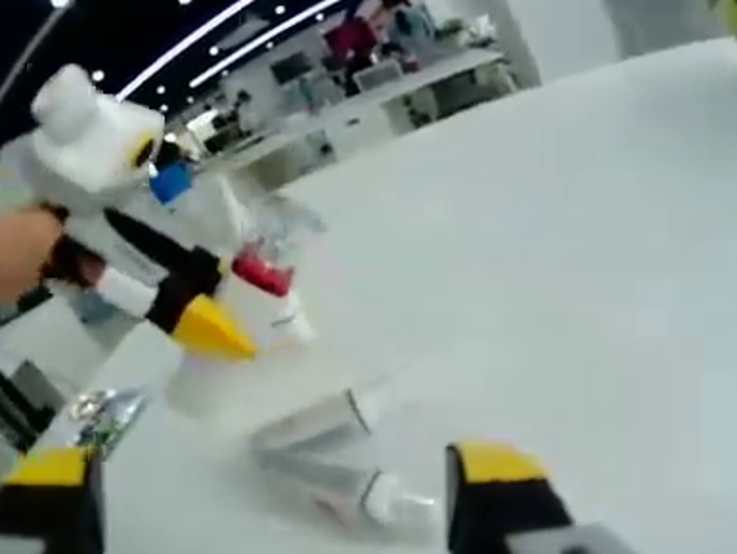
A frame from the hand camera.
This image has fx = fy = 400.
Relative to the camera, is the point at (148, 520) farther off than the point at (240, 167)? (Y/N)
N
If you measured straight from the point at (148, 520) to the point at (311, 349) with a ruler, what would you get (cm)?
approx. 22.2 cm
Estimate how far from the lens the point at (270, 372) is. Use cm.
approx. 37.8 cm
Compute the norm of the vector from the point at (240, 167) to the point at (270, 372). Use cm.
approx. 254.7 cm
